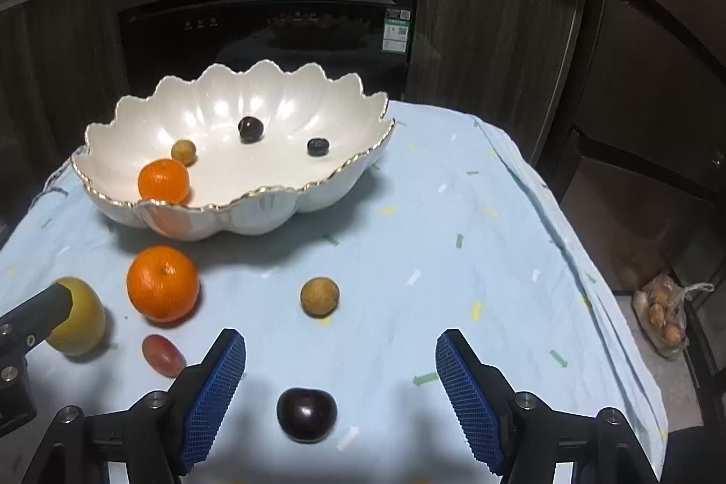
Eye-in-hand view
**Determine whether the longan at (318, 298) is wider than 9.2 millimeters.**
Yep

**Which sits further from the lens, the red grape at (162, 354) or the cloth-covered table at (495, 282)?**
The cloth-covered table

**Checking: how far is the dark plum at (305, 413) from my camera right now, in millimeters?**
131 millimeters

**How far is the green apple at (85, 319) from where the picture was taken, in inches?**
5.6 inches

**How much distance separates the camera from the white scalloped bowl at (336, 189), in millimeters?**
206 millimeters

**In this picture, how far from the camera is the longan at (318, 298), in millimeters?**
183 millimeters

